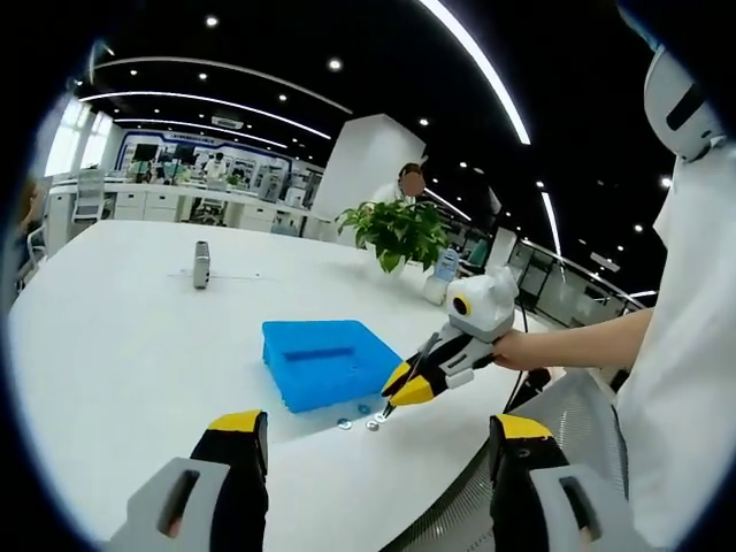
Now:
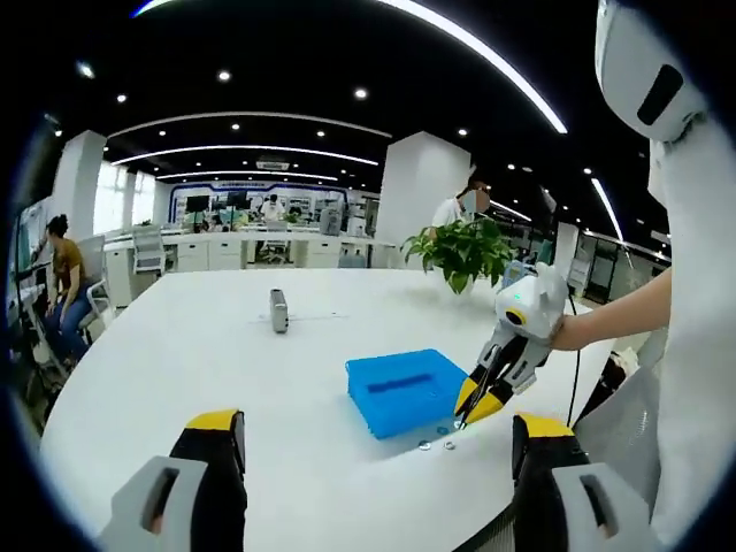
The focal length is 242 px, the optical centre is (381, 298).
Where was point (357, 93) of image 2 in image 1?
[331, 64]
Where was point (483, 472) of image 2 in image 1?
[411, 457]
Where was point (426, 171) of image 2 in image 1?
[376, 153]
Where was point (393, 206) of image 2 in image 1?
[336, 183]
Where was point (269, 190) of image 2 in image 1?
[217, 148]
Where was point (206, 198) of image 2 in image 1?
[155, 148]
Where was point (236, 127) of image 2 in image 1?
[203, 76]
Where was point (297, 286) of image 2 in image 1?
[224, 244]
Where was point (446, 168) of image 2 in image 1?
[398, 154]
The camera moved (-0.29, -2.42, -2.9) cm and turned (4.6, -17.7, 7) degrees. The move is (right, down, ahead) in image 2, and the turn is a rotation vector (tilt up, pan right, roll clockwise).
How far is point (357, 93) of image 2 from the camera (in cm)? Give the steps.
Match in image 1: (331, 64)
Lens distortion: too large to triangulate
Estimated depth: about 207.4 cm
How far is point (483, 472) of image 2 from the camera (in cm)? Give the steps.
Match in image 1: (411, 457)
Lens distortion: too large to triangulate
Estimated depth: about 21.9 cm
